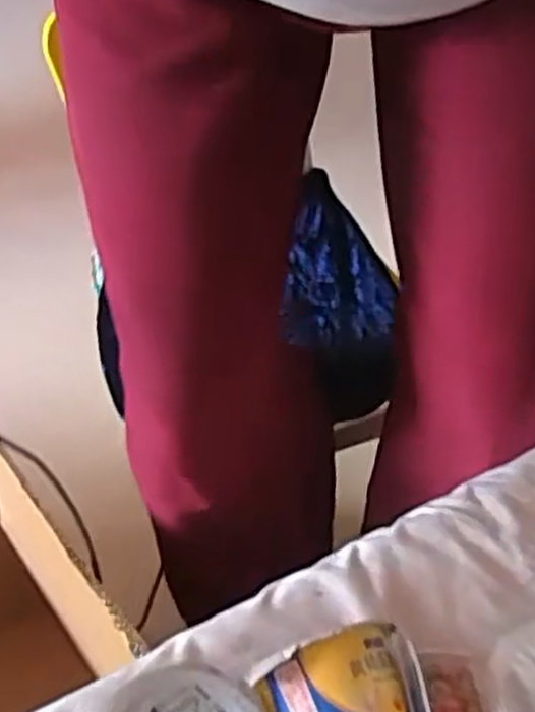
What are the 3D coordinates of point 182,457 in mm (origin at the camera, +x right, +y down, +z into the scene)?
(-62, 75, 573)

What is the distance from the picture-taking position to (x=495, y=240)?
0.504 m

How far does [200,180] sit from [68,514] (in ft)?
0.960

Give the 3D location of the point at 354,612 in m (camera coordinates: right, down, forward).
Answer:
(0.041, 0.125, 0.380)

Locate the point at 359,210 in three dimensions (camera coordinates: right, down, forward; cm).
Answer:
(10.4, -16.2, 93.4)

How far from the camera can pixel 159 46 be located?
0.473 metres

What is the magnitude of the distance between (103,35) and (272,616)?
1.109ft

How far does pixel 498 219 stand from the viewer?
502mm

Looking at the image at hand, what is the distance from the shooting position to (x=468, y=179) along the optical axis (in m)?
0.509

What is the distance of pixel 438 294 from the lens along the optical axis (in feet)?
1.747

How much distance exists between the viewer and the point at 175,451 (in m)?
0.571

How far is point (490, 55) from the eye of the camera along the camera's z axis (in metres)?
0.482

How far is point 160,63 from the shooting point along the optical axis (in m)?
0.475

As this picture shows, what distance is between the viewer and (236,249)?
1.705ft
